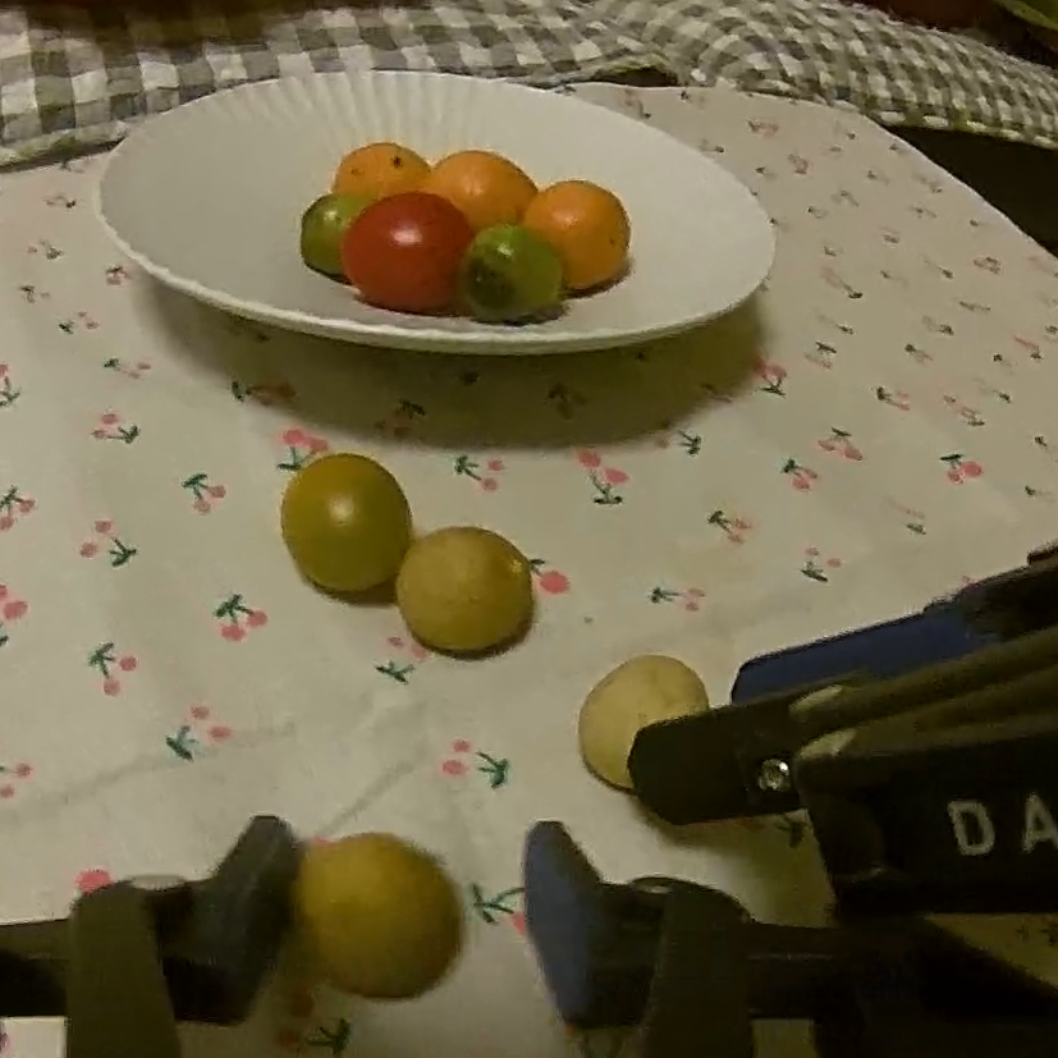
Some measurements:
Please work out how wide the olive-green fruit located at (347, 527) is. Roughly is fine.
1 inch
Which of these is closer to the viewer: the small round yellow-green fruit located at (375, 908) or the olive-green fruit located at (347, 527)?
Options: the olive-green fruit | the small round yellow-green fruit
the small round yellow-green fruit
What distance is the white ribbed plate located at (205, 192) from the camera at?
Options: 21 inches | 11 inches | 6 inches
11 inches
